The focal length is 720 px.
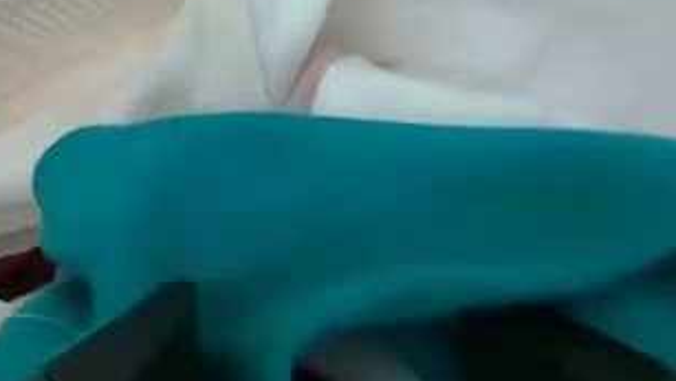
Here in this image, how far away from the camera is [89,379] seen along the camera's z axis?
69 mm

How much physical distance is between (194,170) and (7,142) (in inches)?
4.82

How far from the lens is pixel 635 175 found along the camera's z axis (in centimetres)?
8.6

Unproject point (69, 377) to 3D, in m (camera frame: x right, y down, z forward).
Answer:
(-0.027, 0.019, 0.070)

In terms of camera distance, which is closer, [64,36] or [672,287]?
[672,287]

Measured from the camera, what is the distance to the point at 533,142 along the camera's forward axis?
90 mm

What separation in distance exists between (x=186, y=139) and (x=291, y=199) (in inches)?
0.74

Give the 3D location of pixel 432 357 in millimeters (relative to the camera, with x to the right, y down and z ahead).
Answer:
(13, 24, 102)

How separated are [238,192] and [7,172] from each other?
0.12 metres

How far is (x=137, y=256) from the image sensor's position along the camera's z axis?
0.345 feet

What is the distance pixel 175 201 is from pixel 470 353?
4.6cm

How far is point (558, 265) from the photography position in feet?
0.29

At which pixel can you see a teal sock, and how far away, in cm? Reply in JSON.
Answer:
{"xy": [434, 238], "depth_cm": 9.3}

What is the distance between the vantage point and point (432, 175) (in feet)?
0.30

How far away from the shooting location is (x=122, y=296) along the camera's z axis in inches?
4.19

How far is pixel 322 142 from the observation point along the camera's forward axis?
9.7 cm
